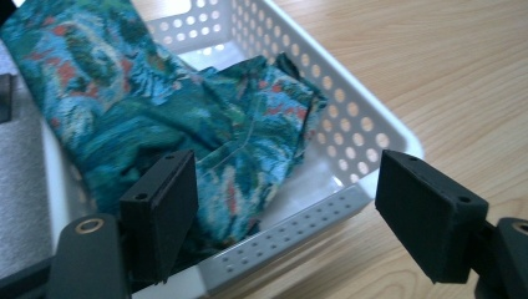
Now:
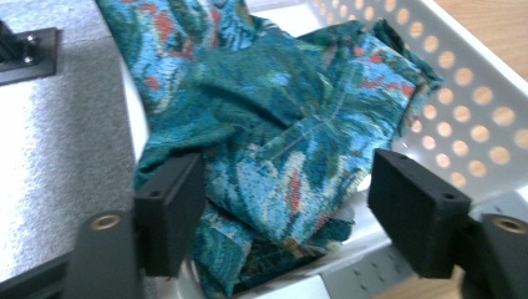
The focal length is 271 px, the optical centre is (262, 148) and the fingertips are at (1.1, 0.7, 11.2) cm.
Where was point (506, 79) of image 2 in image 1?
[363, 95]
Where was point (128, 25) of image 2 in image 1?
[36, 79]
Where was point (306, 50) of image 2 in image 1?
[224, 84]
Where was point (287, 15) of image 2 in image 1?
[215, 52]
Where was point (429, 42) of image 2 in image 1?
[315, 70]
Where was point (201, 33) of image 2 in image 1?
[108, 78]
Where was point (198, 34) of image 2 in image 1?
[105, 79]
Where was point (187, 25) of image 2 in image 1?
[92, 71]
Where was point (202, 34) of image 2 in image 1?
[109, 79]
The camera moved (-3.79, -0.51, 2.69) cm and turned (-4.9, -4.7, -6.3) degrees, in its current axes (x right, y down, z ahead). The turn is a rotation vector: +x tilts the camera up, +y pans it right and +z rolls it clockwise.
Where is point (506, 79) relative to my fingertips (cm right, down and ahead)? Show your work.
Match in image 1: (363, 95)
Lens distortion: small
Corrected for the turn = (363, 95) rotated by (4.9, 4.7, 6.3) degrees = (398, 82)
Parallax in x = 398 - 506 = -108 px
Pixels from centre = 398 - 262 = 136 px
Depth = (focal length × move right - pixels from centre × move ahead) / parallax = (271 × (-3.79) - 136 × 2.69) / (-108) = (-1027.09 - 365.84) / (-108) = -1392.93 / (-108) = 12.9 cm
Right of the camera = (x - centre x) × depth / focal length = (506 - 262) × 12.9 / 271 = 11.6 cm
Down from the camera = (y - centre y) × depth / focal length = (79 - 148) × 12.9 / 271 = -3.3 cm
Offset = (right, down, depth) - fingertips = (11.6, -3.3, 12.9) - (1.1, 0.7, 11.2) = (10.5, -4.0, 1.7) cm
Between the fingers? no
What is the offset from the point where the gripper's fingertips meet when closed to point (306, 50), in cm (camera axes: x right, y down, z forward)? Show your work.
Match in image 1: (224, 84)
Lens distortion: small
Corrected for the turn = (224, 84) rotated by (4.9, 4.7, 6.3) degrees = (254, 57)
Parallax in x = 254 - 306 = -52 px
Pixels from centre = 254 - 262 = -8 px
Depth = (focal length × move right - pixels from centre × move ahead) / parallax = (271 × (-3.79) - (-8) × 2.69) / (-52) = (-1027.09 - (-21.52)) / (-52) = -1005.57 / (-52) = 19.3 cm
Right of the camera = (x - centre x) × depth / focal length = (306 - 262) × 19.3 / 271 = 3.1 cm
Down from the camera = (y - centre y) × depth / focal length = (50 - 148) × 19.3 / 271 = -7.0 cm
Offset = (right, down, depth) - fingertips = (3.1, -7.0, 19.3) - (1.1, 0.7, 11.2) = (2.0, -7.7, 8.1) cm
Between the fingers? no
